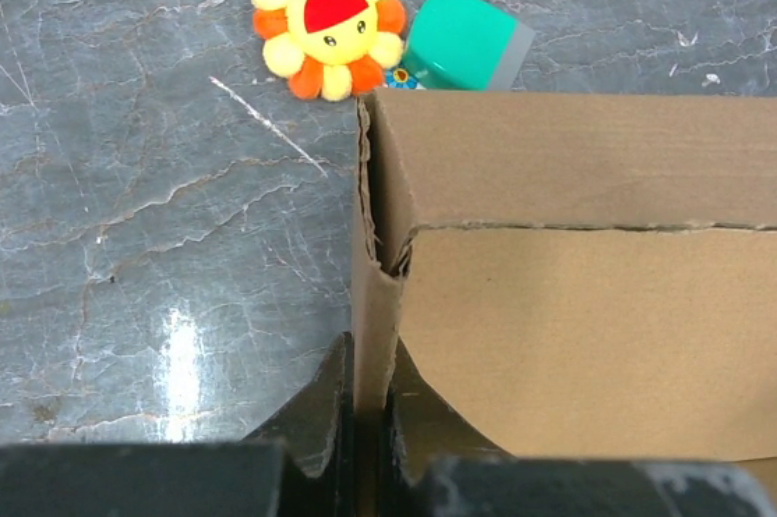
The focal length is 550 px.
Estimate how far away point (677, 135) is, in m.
0.107
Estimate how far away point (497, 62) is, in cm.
24.3
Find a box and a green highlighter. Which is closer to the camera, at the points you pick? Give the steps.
Box: pixel (586, 264), depth ≈ 15.5 cm
Green highlighter: pixel (466, 43), depth ≈ 24.2 cm
Compare the depths: 15.5 < 24.2
Closer: box
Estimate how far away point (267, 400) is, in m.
0.240
